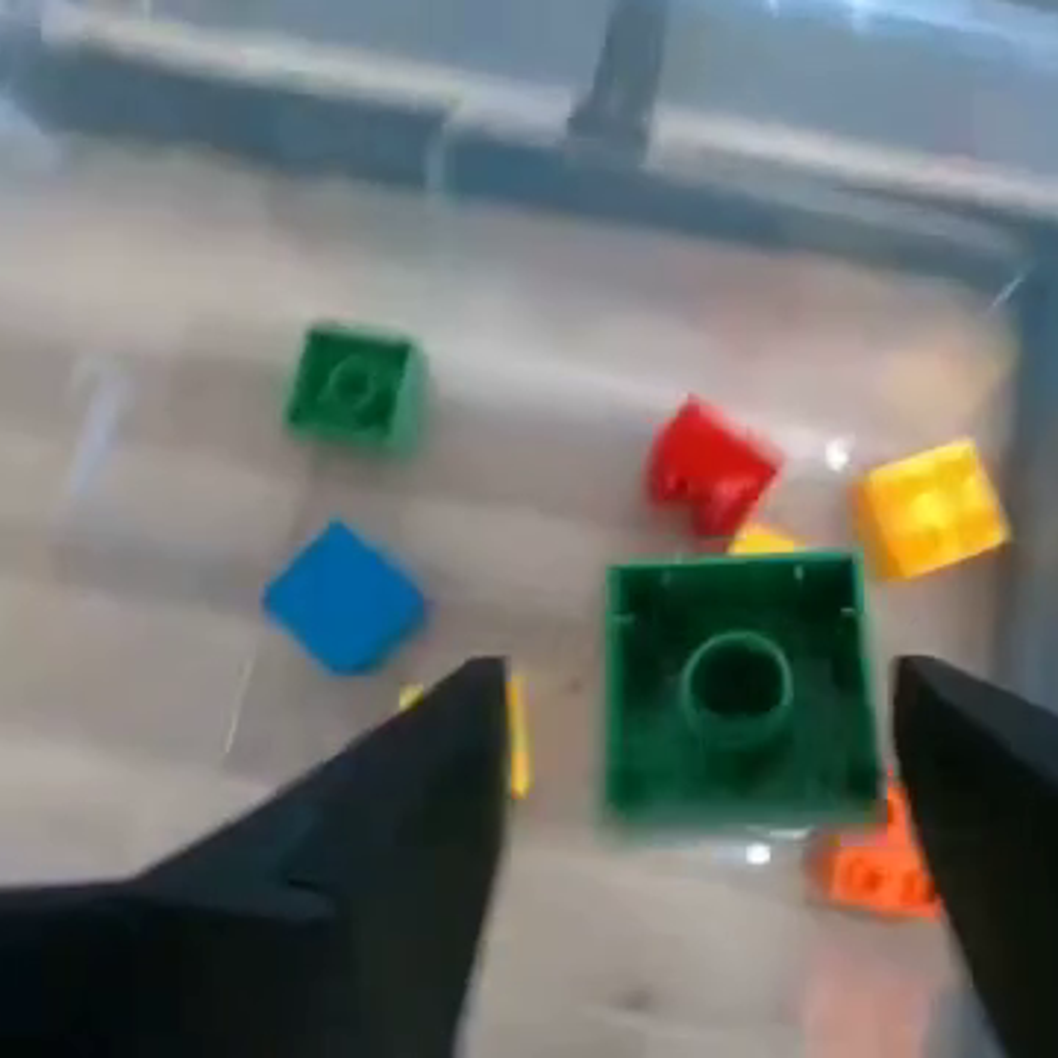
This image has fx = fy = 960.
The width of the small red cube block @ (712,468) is 1.2 inches.
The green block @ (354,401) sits 10.7 inches from the camera.
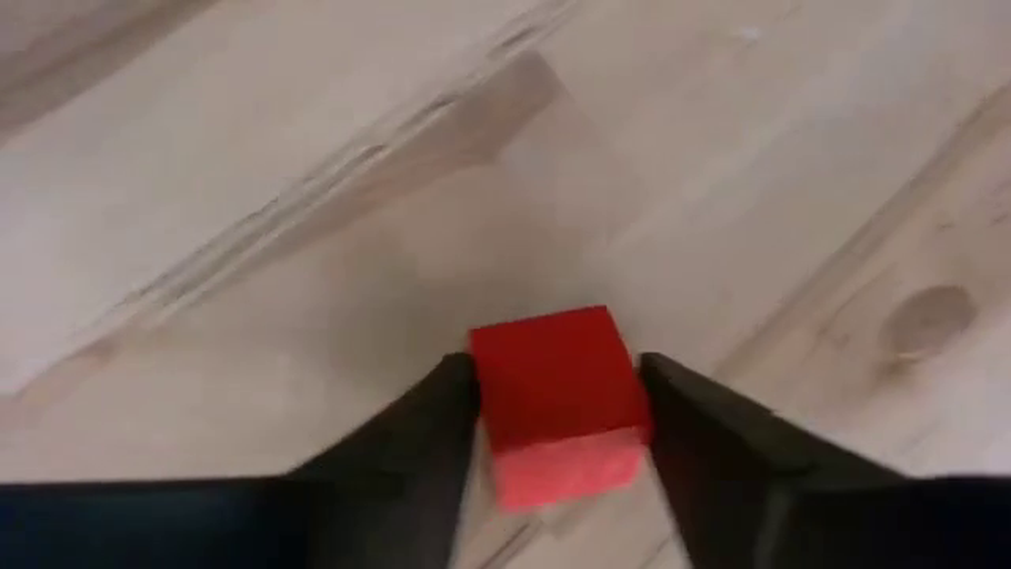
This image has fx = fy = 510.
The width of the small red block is 1.2 inches.
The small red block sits 3.7 inches from the camera.
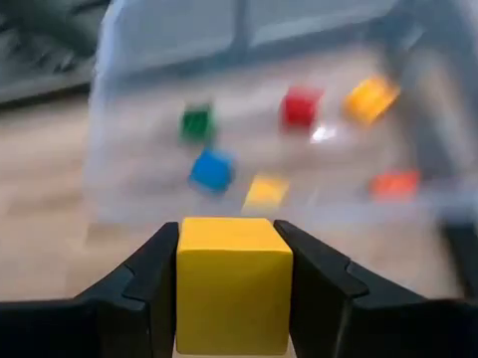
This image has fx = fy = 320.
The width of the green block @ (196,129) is 1.3 inches.
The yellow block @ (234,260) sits 3.2 inches from the camera.
